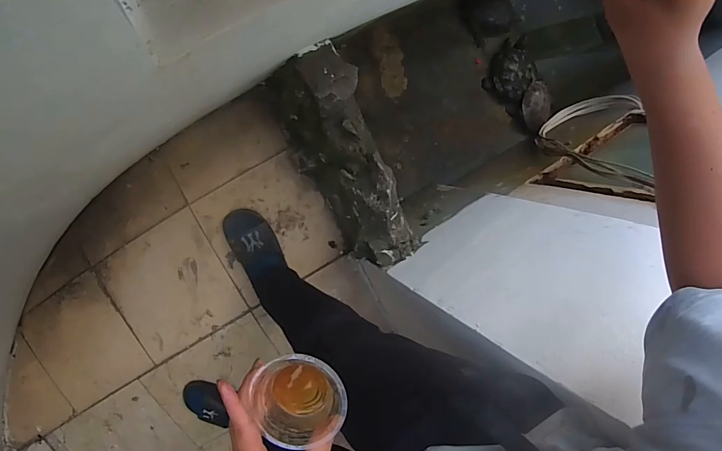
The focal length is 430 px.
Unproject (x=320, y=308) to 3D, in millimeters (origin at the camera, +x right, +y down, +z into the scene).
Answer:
(-86, 176, 897)

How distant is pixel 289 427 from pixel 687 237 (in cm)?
39.3

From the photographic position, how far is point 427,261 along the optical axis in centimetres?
93.7

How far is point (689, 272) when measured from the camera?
0.273 meters

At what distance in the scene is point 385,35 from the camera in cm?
128.7

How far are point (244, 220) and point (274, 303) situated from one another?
26.6 cm

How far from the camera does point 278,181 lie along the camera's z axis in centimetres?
113.8

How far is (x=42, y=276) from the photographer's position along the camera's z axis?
93.0 cm

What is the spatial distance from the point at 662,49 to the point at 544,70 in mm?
1585

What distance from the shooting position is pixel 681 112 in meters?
0.223

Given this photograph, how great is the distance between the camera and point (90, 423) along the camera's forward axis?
3.347ft

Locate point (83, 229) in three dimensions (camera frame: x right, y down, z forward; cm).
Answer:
(-74.5, 0.6, 97.7)

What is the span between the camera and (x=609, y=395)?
423 millimetres

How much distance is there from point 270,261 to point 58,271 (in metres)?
0.610

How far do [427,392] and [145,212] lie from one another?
2.863ft

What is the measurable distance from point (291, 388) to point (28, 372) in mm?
1091

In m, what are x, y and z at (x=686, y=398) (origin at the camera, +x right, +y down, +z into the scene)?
(0.206, 0.110, 0.198)

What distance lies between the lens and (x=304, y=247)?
117.8cm
